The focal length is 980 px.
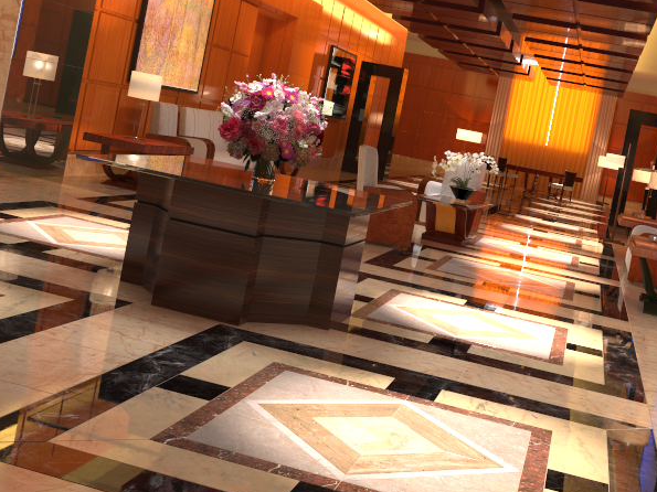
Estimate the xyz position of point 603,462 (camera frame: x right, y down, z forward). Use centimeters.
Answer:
(116, 91, 415)

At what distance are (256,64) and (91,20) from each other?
644cm

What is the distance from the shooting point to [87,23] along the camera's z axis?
34.5ft

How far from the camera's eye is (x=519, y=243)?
12.9 m

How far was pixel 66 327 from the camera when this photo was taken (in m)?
4.77

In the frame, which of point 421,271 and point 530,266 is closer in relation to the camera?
point 421,271

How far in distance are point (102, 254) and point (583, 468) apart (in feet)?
12.6

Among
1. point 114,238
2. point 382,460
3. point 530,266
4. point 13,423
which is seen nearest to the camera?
point 13,423

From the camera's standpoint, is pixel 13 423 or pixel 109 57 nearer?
pixel 13 423

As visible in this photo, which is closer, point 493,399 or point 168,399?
point 168,399

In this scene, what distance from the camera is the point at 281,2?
51.6 ft

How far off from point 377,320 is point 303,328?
0.74m

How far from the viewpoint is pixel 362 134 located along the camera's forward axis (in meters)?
21.8

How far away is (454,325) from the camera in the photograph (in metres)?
6.50

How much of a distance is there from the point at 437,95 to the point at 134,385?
96.5ft

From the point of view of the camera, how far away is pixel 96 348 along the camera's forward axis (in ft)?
14.8

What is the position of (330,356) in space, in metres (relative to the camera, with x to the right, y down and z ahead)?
(0.02, 0.56, 5.10)

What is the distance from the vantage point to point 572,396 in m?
5.18

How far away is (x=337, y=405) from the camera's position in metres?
4.29

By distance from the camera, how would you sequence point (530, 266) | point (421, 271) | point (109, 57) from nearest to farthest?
point (421, 271) < point (530, 266) < point (109, 57)

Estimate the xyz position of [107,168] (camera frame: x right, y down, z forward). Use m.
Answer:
(-2.37, -0.85, 10.69)

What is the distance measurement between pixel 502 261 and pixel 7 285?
6.23 metres

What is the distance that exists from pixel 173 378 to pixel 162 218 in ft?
5.64
